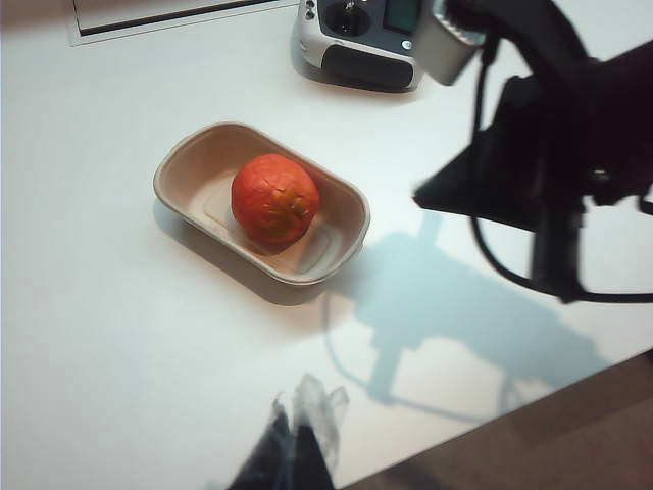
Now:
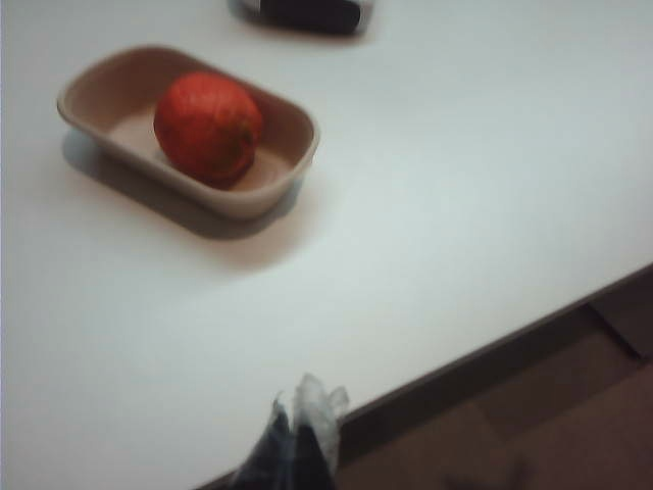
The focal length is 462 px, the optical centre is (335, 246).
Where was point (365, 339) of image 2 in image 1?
[399, 404]
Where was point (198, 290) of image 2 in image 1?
[262, 350]
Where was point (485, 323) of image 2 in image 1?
[504, 395]
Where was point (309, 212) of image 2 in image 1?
[356, 280]
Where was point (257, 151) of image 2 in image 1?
[313, 219]
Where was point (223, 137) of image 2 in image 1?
[288, 222]
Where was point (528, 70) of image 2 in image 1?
hidden
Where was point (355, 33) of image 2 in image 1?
[406, 90]
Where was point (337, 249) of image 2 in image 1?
[379, 317]
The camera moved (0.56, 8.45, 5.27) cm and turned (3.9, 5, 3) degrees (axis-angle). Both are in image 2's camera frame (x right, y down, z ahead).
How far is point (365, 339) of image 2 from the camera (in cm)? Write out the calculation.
In image 1: (399, 404)
Lens distortion: small
Corrected for the turn = (399, 404) rotated by (-3.9, -5, -3) degrees = (369, 436)
Shift in y = 436 − 339 = 97 px
Pixels from centre = 436 − 246 = 190 px
Depth = (focal length × move down − pixels from centre × move ahead) / shift = (462 × 8.45 − 190 × 5.27) / 97 = (3903.9 − 1001.3) / 97 = 2902.6 / 97 = 29.9 cm
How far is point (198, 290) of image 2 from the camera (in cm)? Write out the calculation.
In image 1: (262, 350)
Lens distortion: small
Corrected for the turn = (262, 350) rotated by (-3.9, -5, -3) degrees = (225, 391)
Shift in y = 391 − 290 = 101 px
Pixels from centre = 391 − 246 = 145 px
Depth = (focal length × move down − pixels from centre × move ahead) / shift = (462 × 8.45 − 145 × 5.27) / 101 = (3903.9 − 764.15) / 101 = 3139.75 / 101 = 31.1 cm
